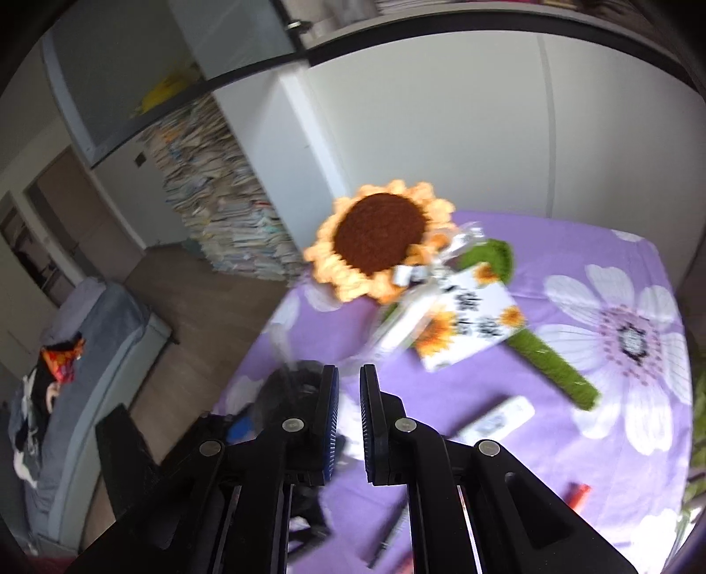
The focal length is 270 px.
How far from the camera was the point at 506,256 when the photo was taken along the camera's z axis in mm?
290

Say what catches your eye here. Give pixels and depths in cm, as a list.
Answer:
- card (468, 327): 24.4 cm
- holder (291, 384): 18.3 cm

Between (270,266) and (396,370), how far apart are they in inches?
43.26

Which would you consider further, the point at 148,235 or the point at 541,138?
the point at 148,235

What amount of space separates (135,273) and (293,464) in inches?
143.53

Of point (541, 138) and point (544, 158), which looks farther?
point (544, 158)

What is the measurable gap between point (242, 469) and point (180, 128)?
137.5cm

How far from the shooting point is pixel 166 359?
125.0cm

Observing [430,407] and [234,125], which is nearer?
[430,407]

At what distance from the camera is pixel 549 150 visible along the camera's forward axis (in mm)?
382

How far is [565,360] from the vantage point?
206 millimetres

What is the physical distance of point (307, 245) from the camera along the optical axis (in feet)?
2.894

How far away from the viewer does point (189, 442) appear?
17.0 centimetres

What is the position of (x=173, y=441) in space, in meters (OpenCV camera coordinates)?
(-0.767, 0.604, 0.879)

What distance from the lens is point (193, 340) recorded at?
1265 millimetres

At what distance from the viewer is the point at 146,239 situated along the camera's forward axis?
2.713 meters

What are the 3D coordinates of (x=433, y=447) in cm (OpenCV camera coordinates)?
(2.3, 4.0, 6.6)

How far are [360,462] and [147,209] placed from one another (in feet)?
9.875
